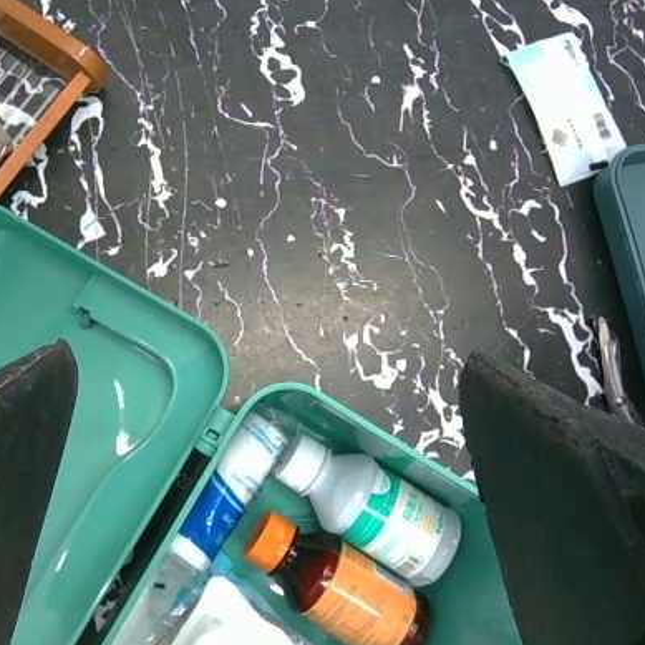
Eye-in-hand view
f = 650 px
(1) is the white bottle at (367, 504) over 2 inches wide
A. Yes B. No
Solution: B
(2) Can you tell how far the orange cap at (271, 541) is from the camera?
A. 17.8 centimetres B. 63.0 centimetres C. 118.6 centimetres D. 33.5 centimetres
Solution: D
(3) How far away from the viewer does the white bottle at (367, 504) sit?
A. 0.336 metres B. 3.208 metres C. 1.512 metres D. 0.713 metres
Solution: A
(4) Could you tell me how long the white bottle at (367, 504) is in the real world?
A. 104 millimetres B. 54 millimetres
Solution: A
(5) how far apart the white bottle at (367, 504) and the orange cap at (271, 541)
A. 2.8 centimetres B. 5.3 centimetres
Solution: B
